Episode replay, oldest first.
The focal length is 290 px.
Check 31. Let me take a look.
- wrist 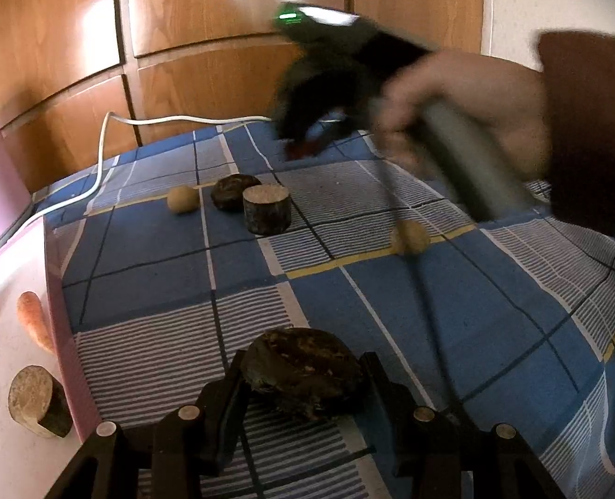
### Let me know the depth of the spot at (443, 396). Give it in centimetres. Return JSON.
{"estimate_cm": 10.6}

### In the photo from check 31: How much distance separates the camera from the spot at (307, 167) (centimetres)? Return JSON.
{"estimate_cm": 30.5}

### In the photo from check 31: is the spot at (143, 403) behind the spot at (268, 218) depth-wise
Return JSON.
{"estimate": false}

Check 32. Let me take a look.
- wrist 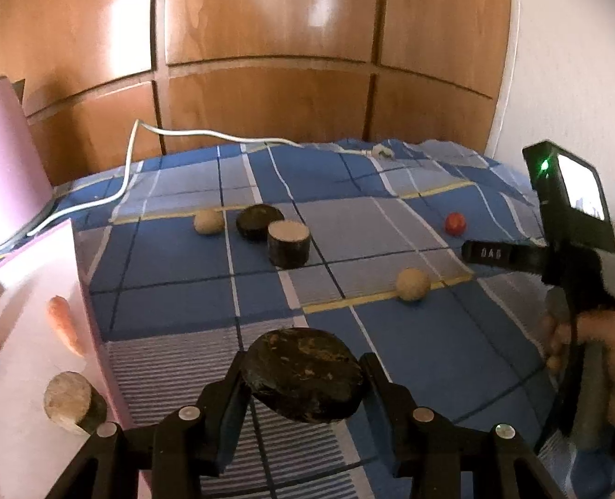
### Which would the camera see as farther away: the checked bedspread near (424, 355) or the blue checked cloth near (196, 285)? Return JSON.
{"estimate": "blue checked cloth"}

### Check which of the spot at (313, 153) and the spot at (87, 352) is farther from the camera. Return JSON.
{"estimate": "spot at (313, 153)"}

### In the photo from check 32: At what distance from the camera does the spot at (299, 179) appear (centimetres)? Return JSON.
{"estimate_cm": 37.1}

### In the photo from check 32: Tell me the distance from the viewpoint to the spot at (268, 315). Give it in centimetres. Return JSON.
{"estimate_cm": 19.0}

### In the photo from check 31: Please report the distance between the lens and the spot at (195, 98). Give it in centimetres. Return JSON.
{"estimate_cm": 41.1}

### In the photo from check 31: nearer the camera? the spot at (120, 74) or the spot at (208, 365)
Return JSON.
{"estimate": "spot at (208, 365)"}

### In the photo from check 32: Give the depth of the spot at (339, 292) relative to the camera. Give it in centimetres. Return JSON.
{"estimate_cm": 21.3}

